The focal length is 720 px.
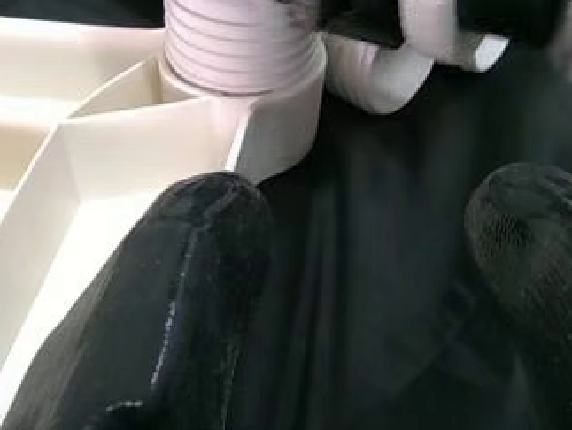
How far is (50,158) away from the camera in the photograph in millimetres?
197

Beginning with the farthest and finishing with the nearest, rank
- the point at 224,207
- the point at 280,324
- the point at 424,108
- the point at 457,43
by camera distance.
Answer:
the point at 424,108 > the point at 280,324 > the point at 457,43 > the point at 224,207

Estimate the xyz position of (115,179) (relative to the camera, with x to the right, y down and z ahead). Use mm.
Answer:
(-50, -11, 214)

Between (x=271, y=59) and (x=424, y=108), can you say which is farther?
(x=424, y=108)

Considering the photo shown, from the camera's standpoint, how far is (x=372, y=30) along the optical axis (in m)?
0.168

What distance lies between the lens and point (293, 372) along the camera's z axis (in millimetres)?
200

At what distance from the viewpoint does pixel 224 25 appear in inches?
7.76

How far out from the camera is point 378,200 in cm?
25.4

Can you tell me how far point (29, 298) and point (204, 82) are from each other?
0.252ft

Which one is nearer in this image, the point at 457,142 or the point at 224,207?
the point at 224,207

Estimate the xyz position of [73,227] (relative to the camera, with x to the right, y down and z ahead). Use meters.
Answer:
(-0.060, 0.003, 0.207)

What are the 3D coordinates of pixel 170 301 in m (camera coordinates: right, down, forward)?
(-0.010, 0.008, 0.068)

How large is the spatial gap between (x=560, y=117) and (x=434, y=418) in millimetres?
157

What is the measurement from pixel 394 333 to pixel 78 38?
13.6 cm

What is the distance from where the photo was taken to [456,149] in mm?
276

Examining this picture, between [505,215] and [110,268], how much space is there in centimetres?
4.8

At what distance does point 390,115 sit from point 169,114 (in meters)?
0.114

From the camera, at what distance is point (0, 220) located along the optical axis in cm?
17.5

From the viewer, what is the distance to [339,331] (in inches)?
8.28

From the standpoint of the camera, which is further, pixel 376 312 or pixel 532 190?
pixel 376 312

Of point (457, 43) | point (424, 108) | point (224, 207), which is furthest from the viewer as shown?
point (424, 108)

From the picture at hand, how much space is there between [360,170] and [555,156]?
7.7 centimetres

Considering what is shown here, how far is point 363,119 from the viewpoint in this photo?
0.947 ft
